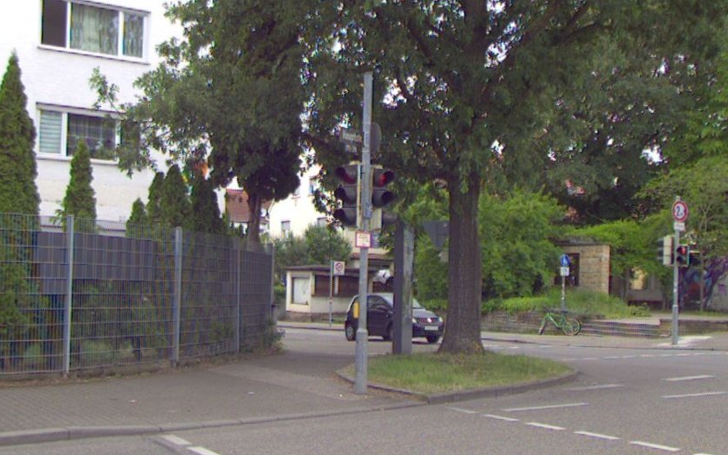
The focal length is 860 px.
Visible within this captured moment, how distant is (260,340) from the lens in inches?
691

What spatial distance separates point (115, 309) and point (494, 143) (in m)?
7.33

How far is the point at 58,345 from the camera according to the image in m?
11.4

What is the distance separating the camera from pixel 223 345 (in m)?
15.1

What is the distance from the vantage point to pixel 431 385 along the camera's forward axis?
11611mm

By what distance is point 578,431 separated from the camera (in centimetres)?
900

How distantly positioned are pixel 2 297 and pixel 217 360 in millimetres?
4103

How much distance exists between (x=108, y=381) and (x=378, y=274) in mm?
39629

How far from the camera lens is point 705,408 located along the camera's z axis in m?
11.1

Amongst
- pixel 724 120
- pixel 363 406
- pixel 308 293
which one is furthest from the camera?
pixel 308 293

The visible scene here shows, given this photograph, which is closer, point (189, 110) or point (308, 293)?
point (189, 110)

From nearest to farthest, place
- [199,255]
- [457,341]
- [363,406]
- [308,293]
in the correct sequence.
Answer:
[363,406]
[199,255]
[457,341]
[308,293]

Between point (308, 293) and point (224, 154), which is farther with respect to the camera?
point (308, 293)

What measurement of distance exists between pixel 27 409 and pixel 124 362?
423 centimetres

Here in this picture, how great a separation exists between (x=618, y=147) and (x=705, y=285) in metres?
8.87

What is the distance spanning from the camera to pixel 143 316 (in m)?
12.9

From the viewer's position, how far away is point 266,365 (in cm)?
1338

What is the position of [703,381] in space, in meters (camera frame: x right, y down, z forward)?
(5.25, 2.34, 14.25)

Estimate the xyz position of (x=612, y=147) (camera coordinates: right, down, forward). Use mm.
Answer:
(12391, -3822, 45856)

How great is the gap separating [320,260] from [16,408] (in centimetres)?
3901

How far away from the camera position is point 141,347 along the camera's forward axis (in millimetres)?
13925

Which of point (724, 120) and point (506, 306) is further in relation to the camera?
point (724, 120)

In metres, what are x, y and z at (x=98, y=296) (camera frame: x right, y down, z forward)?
(-3.95, 0.99, 12.44)
